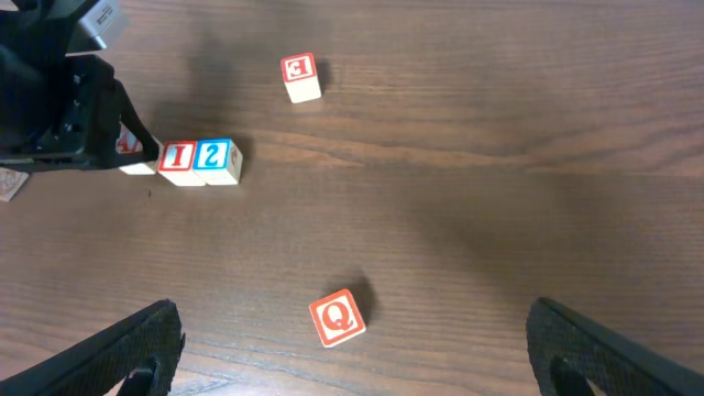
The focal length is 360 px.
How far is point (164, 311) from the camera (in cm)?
9.0
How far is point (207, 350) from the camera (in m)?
0.269
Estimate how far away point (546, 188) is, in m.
0.293
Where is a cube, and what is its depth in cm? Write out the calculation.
Position in the image: (218, 155)
Edge pixels: (195, 162), (242, 162)
Apparent size = 242 − 195 = 47 px
Real size ≈ 3.9 cm
Distance from the camera = focal length × real size ÷ apparent size = 360 × 3.9 ÷ 47 = 29.9 cm
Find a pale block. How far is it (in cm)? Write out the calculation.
Position in the image: (179, 150)
Edge pixels: (182, 141), (182, 186)
Apparent size = 186 − 141 = 45 px
Real size ≈ 3.9 cm
Distance from the camera = focal length × real size ÷ apparent size = 360 × 3.9 ÷ 45 = 31.2 cm
